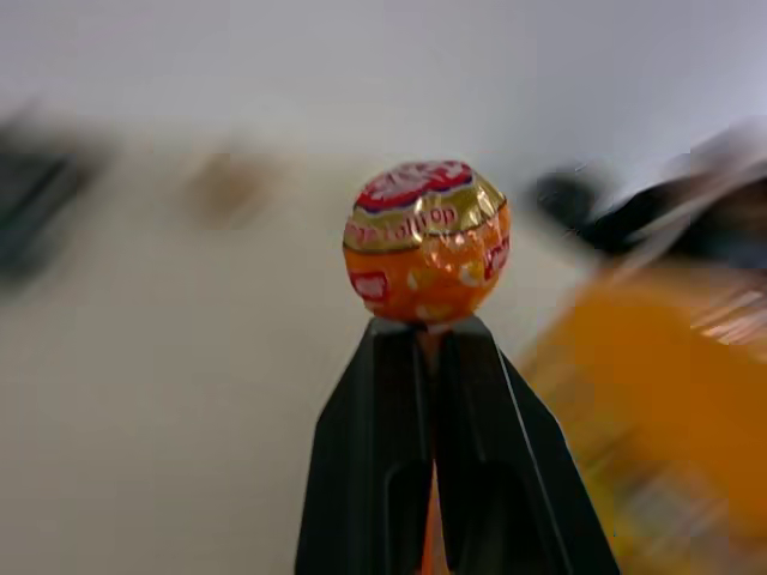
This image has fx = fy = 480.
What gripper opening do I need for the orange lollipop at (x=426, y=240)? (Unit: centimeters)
2.9 cm

